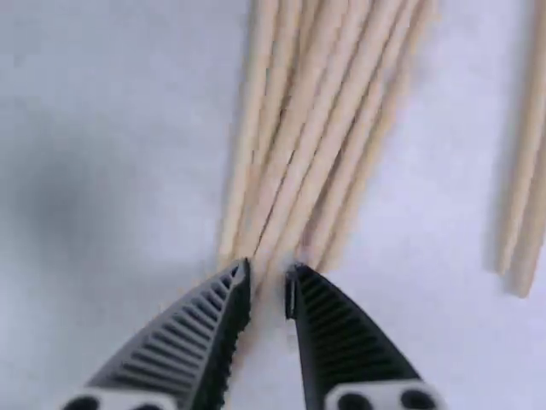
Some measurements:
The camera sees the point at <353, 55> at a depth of 116 mm.
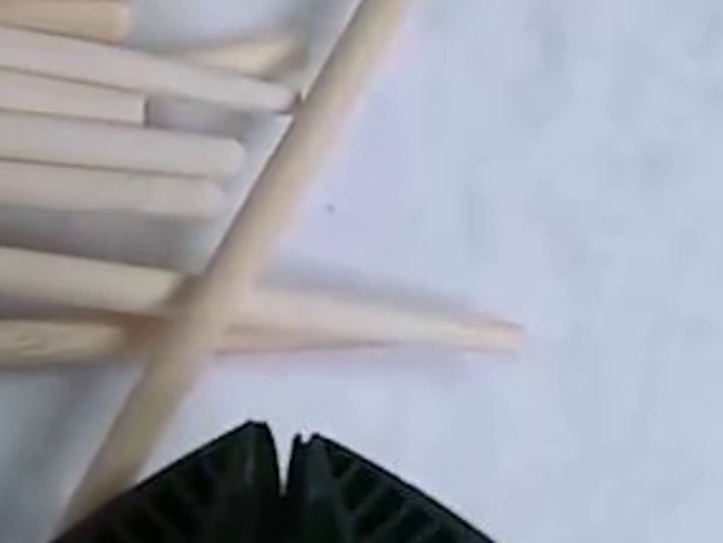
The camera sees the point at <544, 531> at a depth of 165 mm.
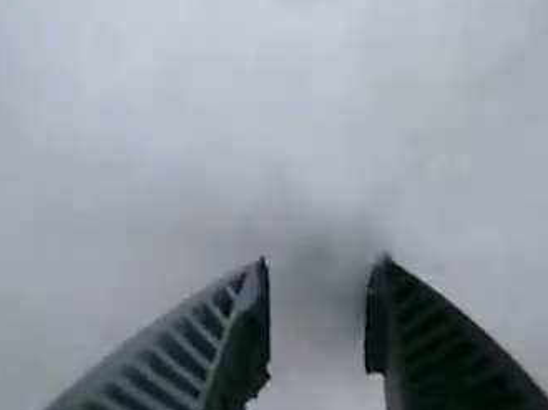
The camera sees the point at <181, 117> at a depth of 145 mm.
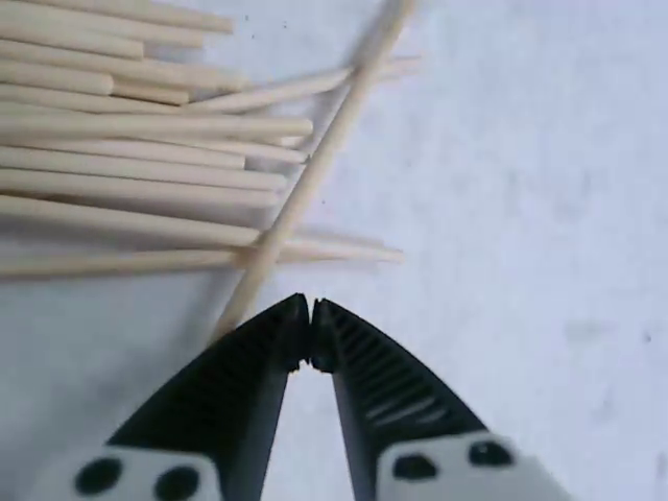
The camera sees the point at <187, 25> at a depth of 143 mm.
